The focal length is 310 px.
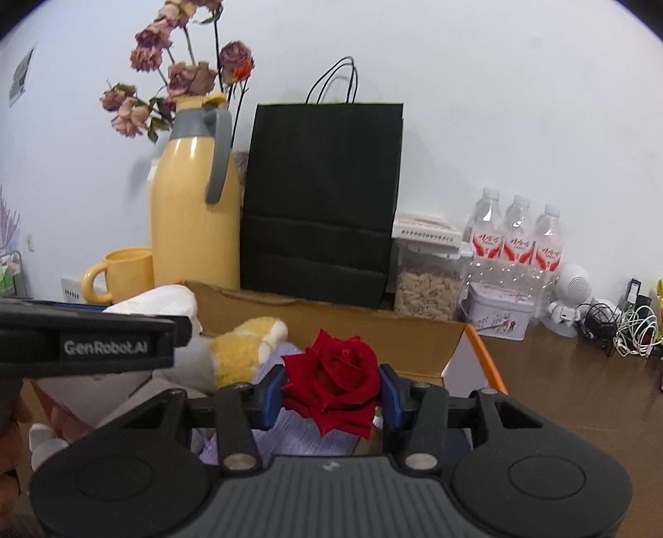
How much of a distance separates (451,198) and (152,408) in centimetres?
55.3

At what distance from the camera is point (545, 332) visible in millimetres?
462

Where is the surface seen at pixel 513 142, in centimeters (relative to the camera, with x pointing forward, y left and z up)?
(43.9, -33.1, 28.5)

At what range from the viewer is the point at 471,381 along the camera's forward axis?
0.792 feet

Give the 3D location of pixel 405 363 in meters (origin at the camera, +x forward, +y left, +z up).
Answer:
(0.321, -0.079, -0.071)

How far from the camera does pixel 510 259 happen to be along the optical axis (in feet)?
1.525

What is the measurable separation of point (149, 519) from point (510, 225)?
1.900 feet

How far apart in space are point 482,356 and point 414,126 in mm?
435

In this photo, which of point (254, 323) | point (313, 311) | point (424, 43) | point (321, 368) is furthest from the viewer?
point (424, 43)

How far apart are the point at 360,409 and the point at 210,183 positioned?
12.98 inches

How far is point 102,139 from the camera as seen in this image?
0.644m

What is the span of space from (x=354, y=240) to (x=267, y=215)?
6.02 inches

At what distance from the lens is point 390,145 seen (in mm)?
399

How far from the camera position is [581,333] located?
45.9 cm

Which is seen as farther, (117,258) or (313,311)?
(117,258)

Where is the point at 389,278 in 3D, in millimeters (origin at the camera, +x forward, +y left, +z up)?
(496, -93, 33)

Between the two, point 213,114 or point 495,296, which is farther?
point 495,296

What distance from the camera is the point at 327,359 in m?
0.129

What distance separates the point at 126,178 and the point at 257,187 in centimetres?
50.0

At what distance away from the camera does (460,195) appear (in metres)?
0.503

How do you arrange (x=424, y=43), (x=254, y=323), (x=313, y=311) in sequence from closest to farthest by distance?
(x=254, y=323), (x=313, y=311), (x=424, y=43)

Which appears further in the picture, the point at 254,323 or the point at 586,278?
the point at 586,278

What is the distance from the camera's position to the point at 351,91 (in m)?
0.481
